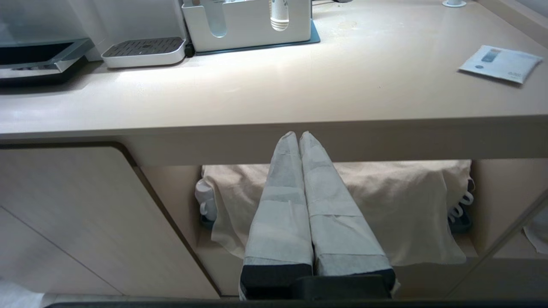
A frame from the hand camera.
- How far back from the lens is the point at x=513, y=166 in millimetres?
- The point at x=513, y=166 sits about 611mm away.
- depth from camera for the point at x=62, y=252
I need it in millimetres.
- Roughly 864mm from the viewpoint.
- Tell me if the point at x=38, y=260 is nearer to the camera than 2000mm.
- yes
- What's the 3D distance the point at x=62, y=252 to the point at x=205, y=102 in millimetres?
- Close to 762mm.
